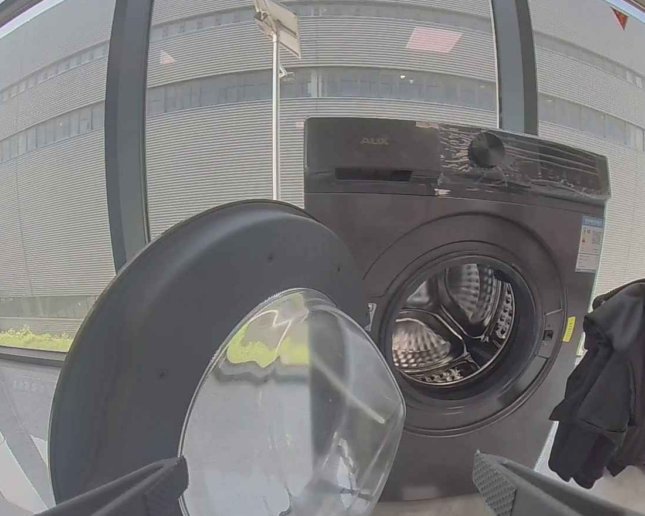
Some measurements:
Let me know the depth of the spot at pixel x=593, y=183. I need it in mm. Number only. 454
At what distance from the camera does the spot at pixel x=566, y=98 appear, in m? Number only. 0.949
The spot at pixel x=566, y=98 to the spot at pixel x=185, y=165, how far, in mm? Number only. 1519
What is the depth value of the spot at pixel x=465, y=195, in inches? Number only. 18.6
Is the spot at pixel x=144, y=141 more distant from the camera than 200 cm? no
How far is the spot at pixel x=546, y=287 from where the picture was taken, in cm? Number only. 50.3
